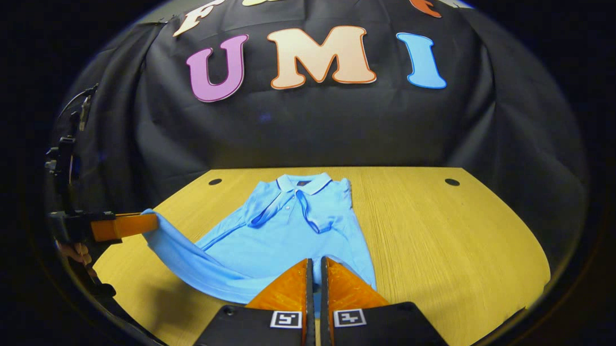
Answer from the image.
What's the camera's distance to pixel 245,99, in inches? 22.2 in
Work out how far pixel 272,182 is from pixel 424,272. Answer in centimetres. 46.9 cm
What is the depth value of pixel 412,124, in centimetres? 53.9 cm
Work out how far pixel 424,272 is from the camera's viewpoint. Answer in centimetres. 19.4 cm
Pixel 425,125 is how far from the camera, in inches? 20.9 in
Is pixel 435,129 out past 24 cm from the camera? yes
